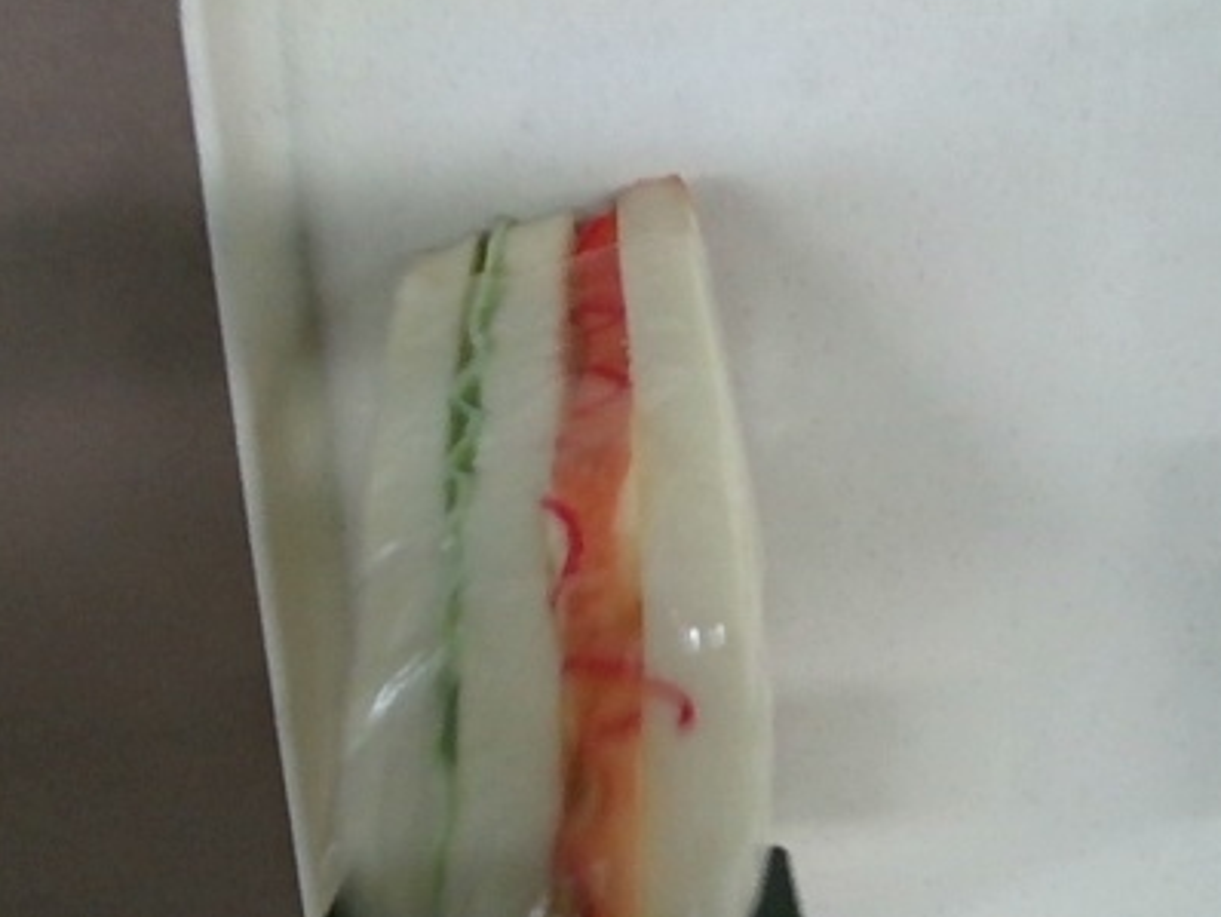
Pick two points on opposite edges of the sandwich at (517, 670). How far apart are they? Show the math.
Actual span ~ 4.4 cm
Edge pixels: (354, 670), (765, 670)
Span in the image = 765 - 354 = 411 px
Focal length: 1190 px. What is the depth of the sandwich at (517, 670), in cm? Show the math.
Distance from the camera = focal length * actual span / span in the image = 1190 * 4.4 / 411 = 12.7 cm
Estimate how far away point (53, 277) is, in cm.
19.5
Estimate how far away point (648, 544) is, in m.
0.13
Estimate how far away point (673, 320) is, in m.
0.15
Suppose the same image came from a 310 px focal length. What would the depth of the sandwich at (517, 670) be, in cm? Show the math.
Distance from the camera = focal length * actual span / span in the image = 310 * 4.4 / 411 = 3.3 cm
